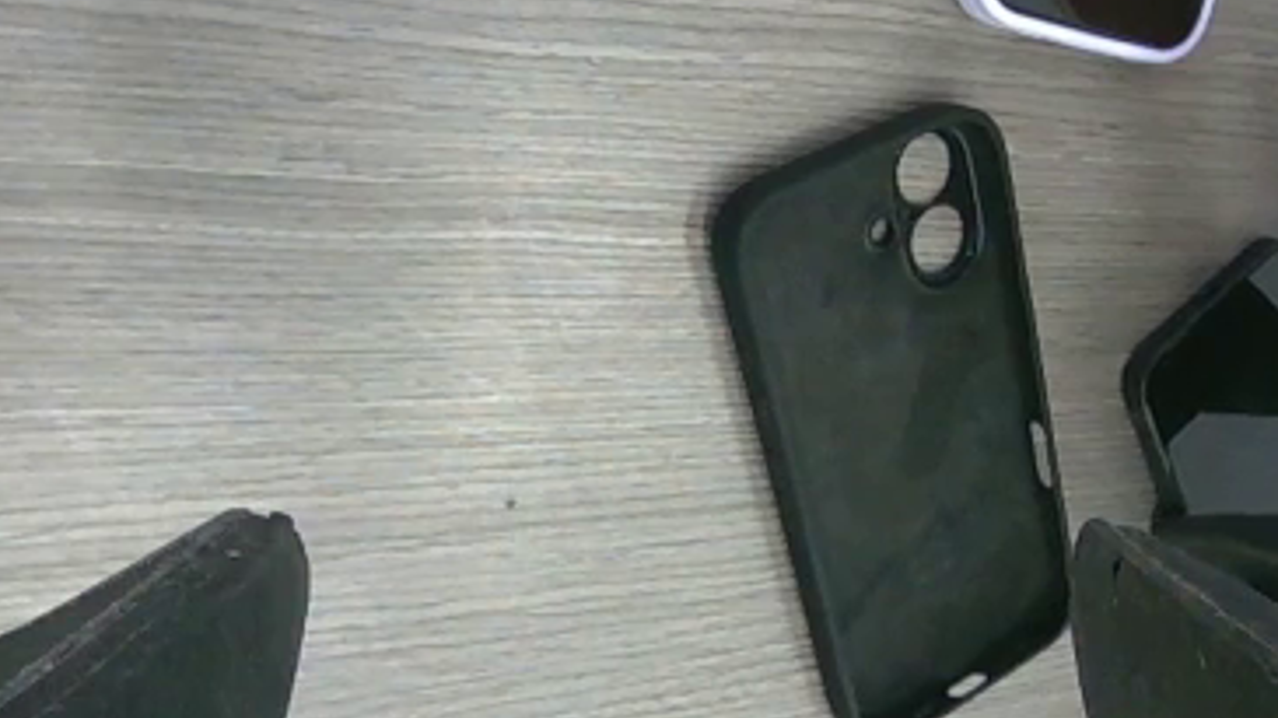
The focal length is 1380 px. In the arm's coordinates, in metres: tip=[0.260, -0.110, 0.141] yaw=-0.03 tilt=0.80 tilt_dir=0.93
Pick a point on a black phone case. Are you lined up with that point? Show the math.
Black phone case: pixel (894, 380)
Going straight down, the gripper lands at: (334, 322)
Error right in the image ≈ 0.131 m
Error up in the image ≈ -0.027 m
Image right, in the arm's axes = (cos(yaw), sin(yaw)) = (cos(-0.03), sin(-0.03)) = (1.000, -0.030)
Image up, in the arm's axes = (-sin(yaw), cos(yaw)) = (0.030, 1.000)
Move = error right × image right + error up × image up = 0.131 × (1.000, -0.030) + (-0.027) × (0.030, 1.000) = (0.130, -0.031) m
New position = tip + move = (0.260, -0.110) + (0.130, -0.031) = (0.390, -0.141) m
Length of the move = √(0.130² + (-0.031)²) = 0.134 m
Lined up (within 0.02 m)? 0.134 ≥ 0.02, so no
